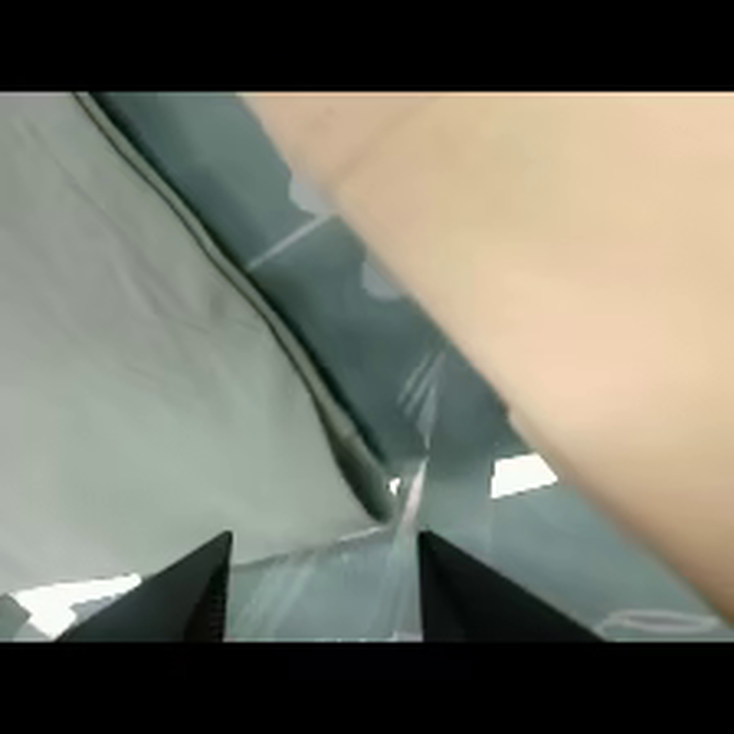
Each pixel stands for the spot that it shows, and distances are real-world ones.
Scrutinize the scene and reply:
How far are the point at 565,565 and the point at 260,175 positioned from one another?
0.413 ft

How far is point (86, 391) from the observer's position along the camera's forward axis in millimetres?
220

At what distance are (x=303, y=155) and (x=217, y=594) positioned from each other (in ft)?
0.327

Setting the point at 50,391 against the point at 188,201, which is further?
the point at 50,391

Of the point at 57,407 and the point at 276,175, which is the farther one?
the point at 57,407

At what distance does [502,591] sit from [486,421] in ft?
0.130

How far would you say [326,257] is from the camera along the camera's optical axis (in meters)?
0.160

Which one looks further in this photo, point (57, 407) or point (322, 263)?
point (57, 407)

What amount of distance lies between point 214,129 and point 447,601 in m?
0.112

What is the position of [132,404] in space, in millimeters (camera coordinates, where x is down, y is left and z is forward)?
(-1, 53, 215)

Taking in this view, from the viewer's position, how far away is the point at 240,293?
0.175 meters

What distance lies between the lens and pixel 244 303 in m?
0.176

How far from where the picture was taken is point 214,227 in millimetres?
167

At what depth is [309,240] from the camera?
0.158 m

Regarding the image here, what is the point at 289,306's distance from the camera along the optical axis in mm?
173

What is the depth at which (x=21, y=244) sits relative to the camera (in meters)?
0.194

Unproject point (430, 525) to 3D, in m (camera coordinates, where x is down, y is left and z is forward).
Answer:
(0.033, -0.031, 0.209)

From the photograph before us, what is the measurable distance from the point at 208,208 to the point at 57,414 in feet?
0.331

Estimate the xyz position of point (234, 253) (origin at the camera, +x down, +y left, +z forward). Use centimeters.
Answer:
(-3.5, 1.9, 17.0)

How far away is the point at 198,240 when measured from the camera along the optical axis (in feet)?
0.556

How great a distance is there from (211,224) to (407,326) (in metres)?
0.049
